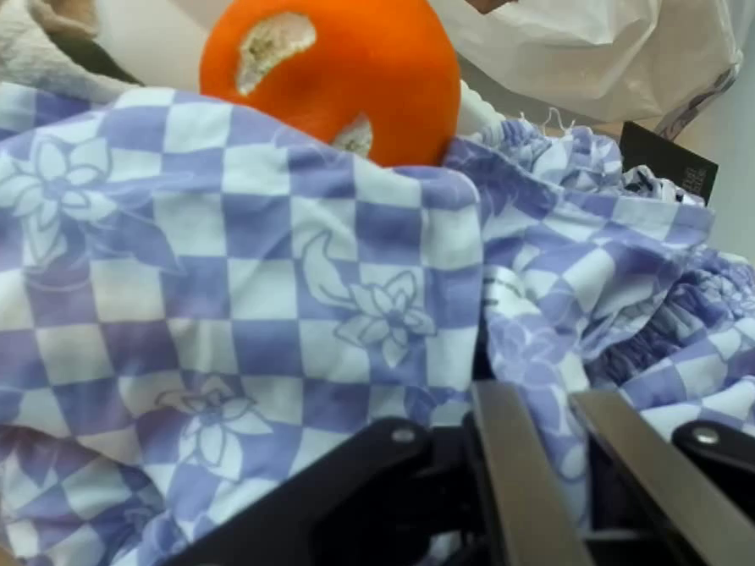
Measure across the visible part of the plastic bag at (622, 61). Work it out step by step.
Actual size: about 13.2 cm
Edge pixels: (467, 61), (741, 61)
Size in pixels = 741 - 467 = 274 px
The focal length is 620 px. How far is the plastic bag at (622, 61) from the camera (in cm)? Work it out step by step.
Depth = focal length * actual size / size in pixels = 620 * 13.2 / 274 = 29.9 cm
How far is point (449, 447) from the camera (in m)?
0.116
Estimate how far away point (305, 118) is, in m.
0.170
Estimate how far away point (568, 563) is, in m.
0.075
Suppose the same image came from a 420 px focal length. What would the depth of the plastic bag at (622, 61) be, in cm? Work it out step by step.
Depth = focal length * actual size / size in pixels = 420 * 13.2 / 274 = 20.2 cm
